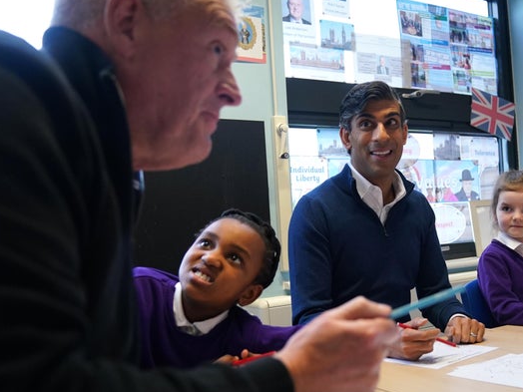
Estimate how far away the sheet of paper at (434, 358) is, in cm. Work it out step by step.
Edges: (385, 360), (495, 348)
Physical size ~ 27.6 cm
Size in the image = sqrt((495 - 385)**2 + (360 - 348)**2) = 111 px
Focal length ~ 550 px
Depth = focal length * physical size / size in the image = 550 * 27.6 / 111 = 136.8 cm
